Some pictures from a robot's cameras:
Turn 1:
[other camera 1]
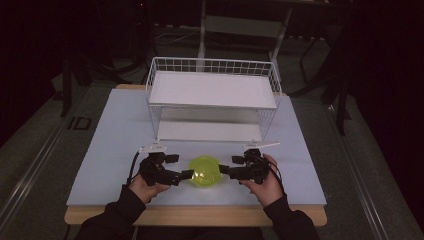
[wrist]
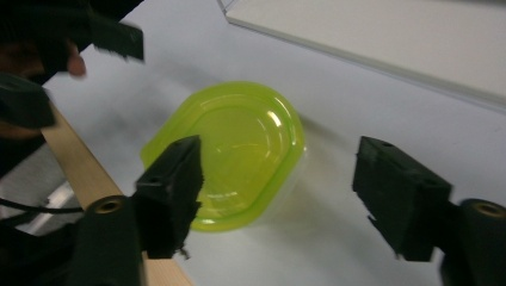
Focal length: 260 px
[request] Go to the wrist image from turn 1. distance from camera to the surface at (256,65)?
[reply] It's roughly 28.1 centimeters from the lens.
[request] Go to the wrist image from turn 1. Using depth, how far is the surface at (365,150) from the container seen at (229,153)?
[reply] Roughly 9.1 centimeters in a straight line.
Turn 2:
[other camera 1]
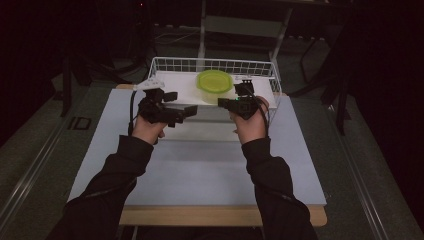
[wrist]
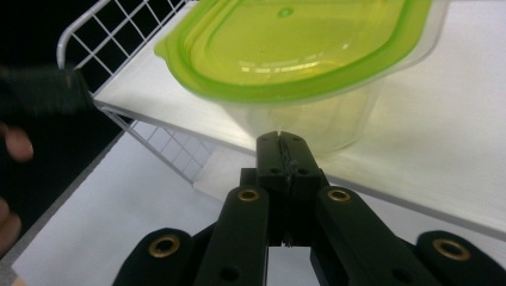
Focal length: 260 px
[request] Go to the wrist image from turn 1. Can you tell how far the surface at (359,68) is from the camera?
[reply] It's about 23.5 centimeters away.
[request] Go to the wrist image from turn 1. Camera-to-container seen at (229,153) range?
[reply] 16.6 centimeters.
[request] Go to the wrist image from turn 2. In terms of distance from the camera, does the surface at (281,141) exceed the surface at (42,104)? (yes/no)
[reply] No
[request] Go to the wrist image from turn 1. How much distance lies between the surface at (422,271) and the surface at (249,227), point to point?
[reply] It's about 11.2 centimeters.
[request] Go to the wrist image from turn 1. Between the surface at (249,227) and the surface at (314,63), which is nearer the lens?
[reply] Pretty sure it's the surface at (249,227).
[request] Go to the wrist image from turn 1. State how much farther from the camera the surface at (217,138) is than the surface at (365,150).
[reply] by 8.1 centimeters
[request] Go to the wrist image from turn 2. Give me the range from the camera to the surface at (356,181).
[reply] It's roughly 12.0 centimeters from the lens.
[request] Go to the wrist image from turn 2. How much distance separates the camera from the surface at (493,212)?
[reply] The surface at (493,212) sits about 10.0 centimeters away.
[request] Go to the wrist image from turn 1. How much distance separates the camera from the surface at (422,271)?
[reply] Somewhere near 15.0 centimeters.
